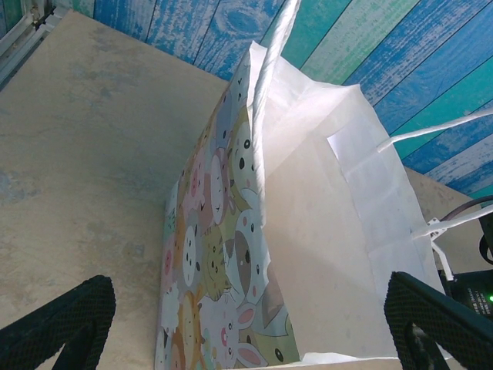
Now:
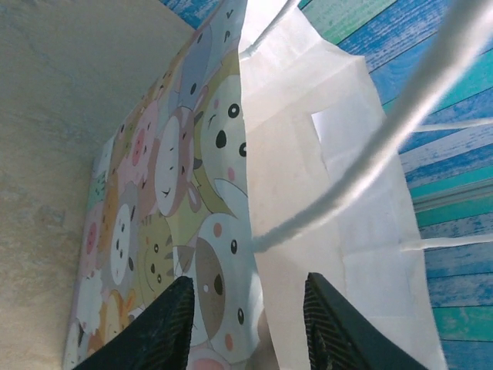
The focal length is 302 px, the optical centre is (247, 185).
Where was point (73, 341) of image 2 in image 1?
[160, 345]
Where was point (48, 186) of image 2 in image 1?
[130, 227]
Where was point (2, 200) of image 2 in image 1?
[100, 240]
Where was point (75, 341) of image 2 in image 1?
[162, 345]
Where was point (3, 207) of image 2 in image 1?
[101, 246]
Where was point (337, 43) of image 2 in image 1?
[359, 64]
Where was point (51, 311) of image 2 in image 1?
[141, 325]
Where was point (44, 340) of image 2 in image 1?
[138, 348]
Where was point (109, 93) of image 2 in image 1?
[168, 148]
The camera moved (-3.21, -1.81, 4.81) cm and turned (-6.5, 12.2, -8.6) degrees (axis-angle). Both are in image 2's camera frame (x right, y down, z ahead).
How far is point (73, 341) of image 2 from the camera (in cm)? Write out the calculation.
Same point in image 1: (160, 345)
Lens distortion: small
Without the rotation = (160, 345) rotated by (6.5, -12.2, 8.6) degrees = (69, 296)
Disparity in y = 296 − 341 = -45 px
Pixels from centre = 296 − 185 = 111 px
Depth = (focal length × move down − pixels from centre × move ahead) / disparity = (302 × (-1.81) − 111 × 4.81) / (-45) = (-546.62 − 533.91) / (-45) = -1080.53 / (-45) = 24.0 cm
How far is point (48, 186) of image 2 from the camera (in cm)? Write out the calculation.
Same point in image 1: (130, 227)
Lens distortion: small
Without the rotation = (130, 227) rotated by (6.5, -12.2, 8.6) degrees = (46, 170)
Disparity in y = 170 − 186 = -16 px
Pixels from centre = 170 − 185 = -15 px
Depth = (focal length × move down − pixels from centre × move ahead) / disparity = (302 × (-1.81) − (-15) × 4.81) / (-16) = (-546.62 − (-72.15)) / (-16) = -474.47 / (-16) = 29.7 cm
